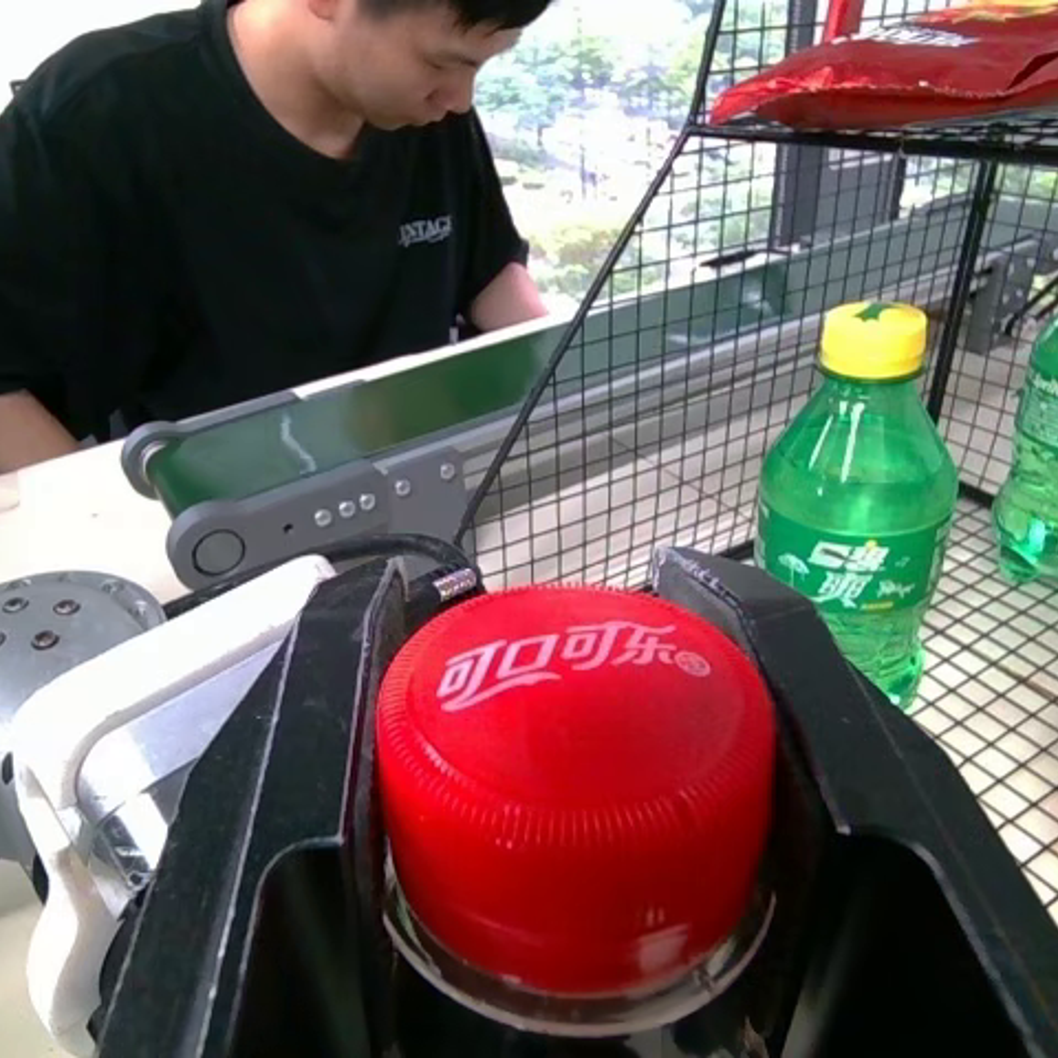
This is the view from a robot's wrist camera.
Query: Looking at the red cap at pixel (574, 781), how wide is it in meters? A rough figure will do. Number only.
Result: 0.03
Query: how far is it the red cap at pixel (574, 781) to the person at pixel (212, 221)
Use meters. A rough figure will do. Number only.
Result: 0.74
